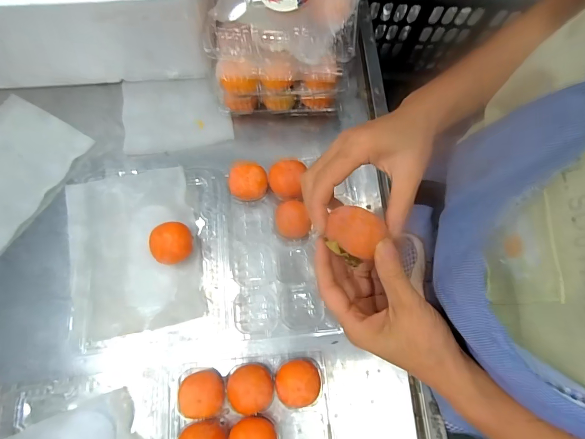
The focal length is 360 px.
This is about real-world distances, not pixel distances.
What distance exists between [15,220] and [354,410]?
19.11 inches

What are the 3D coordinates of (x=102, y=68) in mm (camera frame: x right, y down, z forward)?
(-263, -210, 494)

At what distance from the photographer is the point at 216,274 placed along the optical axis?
44.7 centimetres

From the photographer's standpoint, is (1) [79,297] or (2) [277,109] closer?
(1) [79,297]

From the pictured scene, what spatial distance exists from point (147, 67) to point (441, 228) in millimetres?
446

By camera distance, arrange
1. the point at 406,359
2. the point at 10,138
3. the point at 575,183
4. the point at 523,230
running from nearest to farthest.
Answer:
1. the point at 575,183
2. the point at 523,230
3. the point at 406,359
4. the point at 10,138

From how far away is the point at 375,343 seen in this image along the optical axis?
10.24 inches

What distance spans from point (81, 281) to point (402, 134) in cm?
39.7

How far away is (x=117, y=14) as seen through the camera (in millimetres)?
380

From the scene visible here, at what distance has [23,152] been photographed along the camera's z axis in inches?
19.20

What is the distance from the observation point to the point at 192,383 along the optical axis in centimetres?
37.8

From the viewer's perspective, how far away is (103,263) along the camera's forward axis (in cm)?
43.1

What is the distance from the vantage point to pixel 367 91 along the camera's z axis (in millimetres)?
505

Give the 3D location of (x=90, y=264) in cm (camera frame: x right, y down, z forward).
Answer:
(-24.3, 5.4, 42.8)

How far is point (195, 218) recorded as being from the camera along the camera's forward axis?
0.469m

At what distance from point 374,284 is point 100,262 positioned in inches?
12.87

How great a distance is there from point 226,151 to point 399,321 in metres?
0.355

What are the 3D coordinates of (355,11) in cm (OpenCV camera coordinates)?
(7.2, -23.8, 40.7)

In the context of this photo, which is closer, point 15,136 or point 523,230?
point 523,230

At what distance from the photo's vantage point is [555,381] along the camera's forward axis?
6.77 inches

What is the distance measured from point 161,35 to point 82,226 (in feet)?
0.818

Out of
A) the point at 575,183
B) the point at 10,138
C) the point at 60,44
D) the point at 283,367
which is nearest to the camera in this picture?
the point at 575,183

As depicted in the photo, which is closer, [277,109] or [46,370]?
[46,370]
